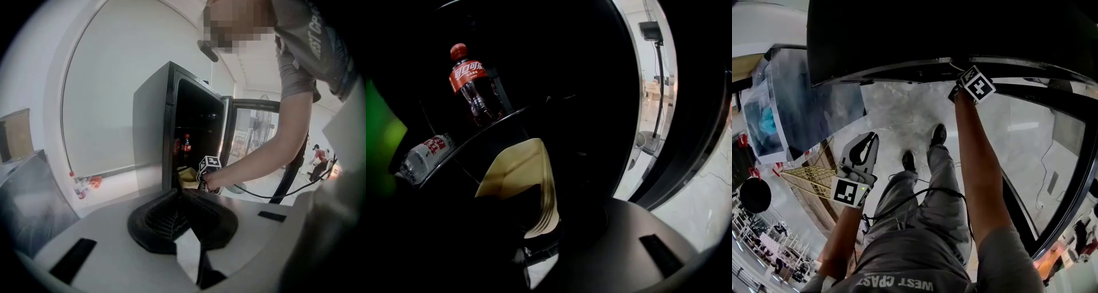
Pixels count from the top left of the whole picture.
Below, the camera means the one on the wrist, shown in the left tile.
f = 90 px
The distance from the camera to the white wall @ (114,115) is 20.3 inches.
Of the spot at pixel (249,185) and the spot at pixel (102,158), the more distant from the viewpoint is the spot at pixel (249,185).
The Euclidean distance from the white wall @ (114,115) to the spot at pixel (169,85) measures 22.9 inches.
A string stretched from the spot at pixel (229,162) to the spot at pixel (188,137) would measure 10.7 inches.
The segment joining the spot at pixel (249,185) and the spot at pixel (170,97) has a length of 64.1 inches.
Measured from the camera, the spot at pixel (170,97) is 7.5 inches away.
